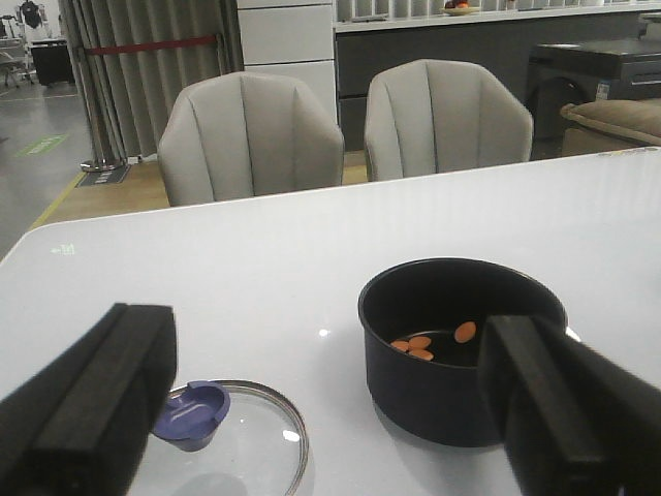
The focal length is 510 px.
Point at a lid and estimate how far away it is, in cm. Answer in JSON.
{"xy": [255, 455], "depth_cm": 41.3}
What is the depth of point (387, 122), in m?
1.398
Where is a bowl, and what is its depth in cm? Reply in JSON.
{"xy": [428, 297], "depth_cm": 51.9}
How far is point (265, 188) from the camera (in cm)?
145.3
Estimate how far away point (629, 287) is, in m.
0.603
